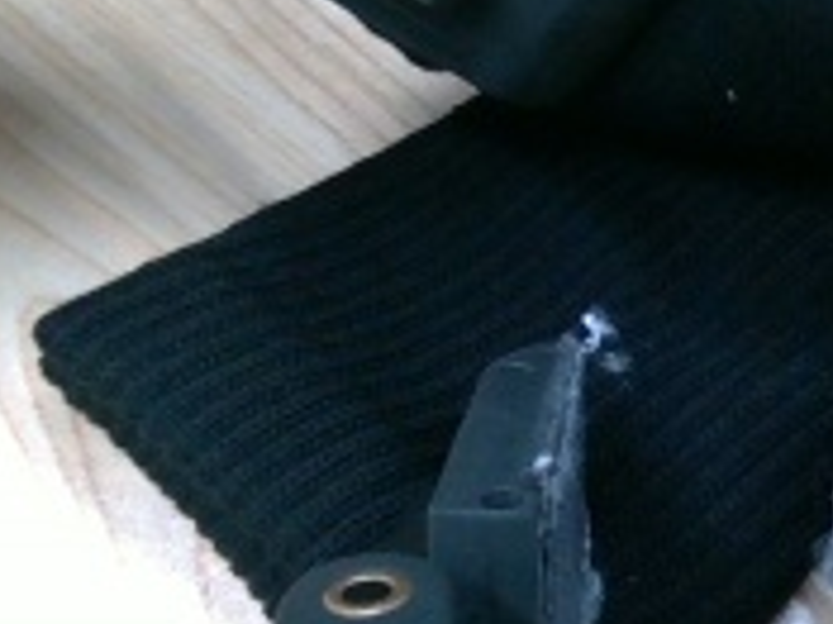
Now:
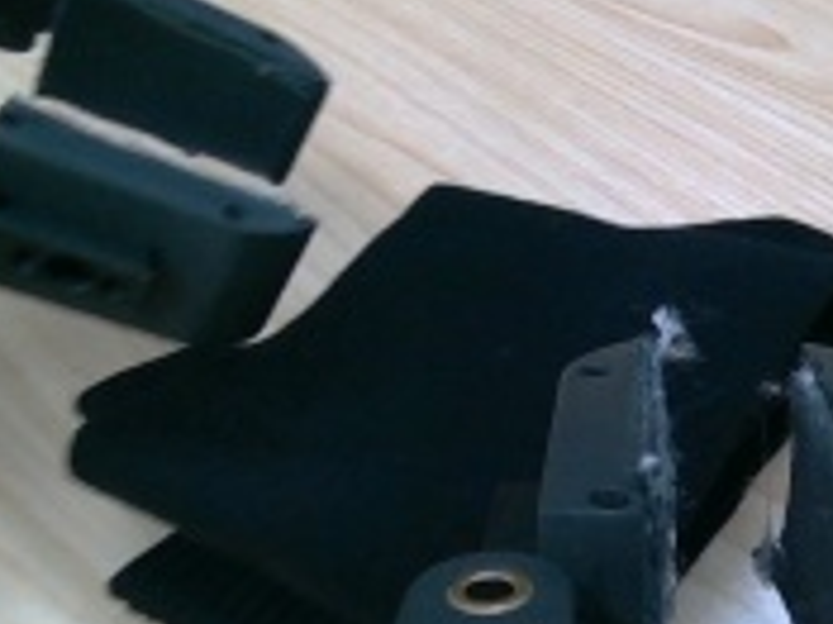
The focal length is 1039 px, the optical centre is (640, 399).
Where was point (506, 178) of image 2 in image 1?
out of view
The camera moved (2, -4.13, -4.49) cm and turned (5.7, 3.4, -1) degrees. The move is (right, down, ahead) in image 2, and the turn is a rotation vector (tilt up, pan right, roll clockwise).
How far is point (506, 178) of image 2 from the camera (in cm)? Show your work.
In image 1: out of view, so can't triangulate
Estimated depth: about 24.5 cm
